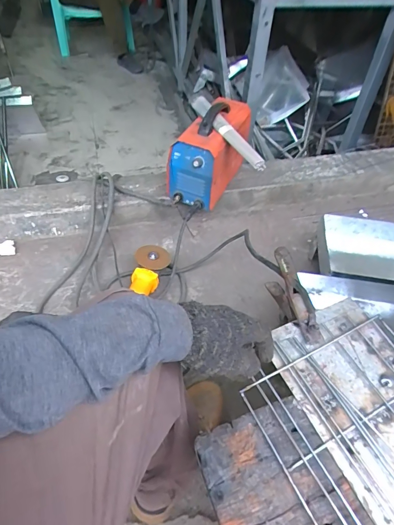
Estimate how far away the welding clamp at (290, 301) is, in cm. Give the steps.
Edge pixels: (275, 250), (317, 342)
Real size ~ 15.3 cm
Apparent size = sqrt((317 - 275)**2 + (342 - 250)**2) = 101 px
Focal length ~ 350 px
Depth = focal length * real size / apparent size = 350 * 15.3 / 101 = 53.0 cm
